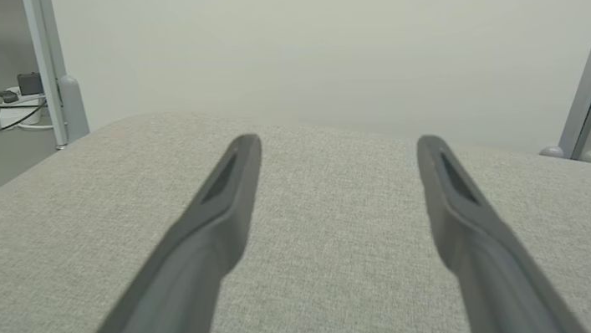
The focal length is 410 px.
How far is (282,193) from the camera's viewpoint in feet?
1.136

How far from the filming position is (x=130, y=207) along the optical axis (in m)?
0.339

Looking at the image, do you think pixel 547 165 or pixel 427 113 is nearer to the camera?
pixel 547 165

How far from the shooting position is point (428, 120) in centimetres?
72.1

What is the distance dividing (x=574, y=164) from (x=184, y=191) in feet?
1.227

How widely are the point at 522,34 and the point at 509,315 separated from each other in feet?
2.188

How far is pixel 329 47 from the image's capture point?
0.708 meters

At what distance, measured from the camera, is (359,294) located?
0.834 feet

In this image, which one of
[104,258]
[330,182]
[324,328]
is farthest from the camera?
[330,182]

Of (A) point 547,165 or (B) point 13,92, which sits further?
(B) point 13,92

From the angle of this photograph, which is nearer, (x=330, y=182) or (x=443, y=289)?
(x=443, y=289)

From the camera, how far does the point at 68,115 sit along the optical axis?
1008 millimetres

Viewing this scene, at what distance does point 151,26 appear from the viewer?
800 mm

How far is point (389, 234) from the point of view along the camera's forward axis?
0.297 metres

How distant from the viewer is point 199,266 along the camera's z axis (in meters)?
0.074

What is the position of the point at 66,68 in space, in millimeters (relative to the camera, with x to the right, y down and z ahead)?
(-490, -214, 928)

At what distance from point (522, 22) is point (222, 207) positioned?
664 mm

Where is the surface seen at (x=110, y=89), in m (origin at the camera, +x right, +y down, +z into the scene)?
(-0.392, -0.167, 0.919)

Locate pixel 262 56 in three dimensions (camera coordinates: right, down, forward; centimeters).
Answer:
(-6.0, -20.5, 75.9)

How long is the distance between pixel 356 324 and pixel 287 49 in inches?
22.95

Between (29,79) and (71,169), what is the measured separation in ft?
4.003

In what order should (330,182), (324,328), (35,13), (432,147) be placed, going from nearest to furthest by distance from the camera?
1. (432,147)
2. (324,328)
3. (330,182)
4. (35,13)

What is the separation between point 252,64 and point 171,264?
2.411ft
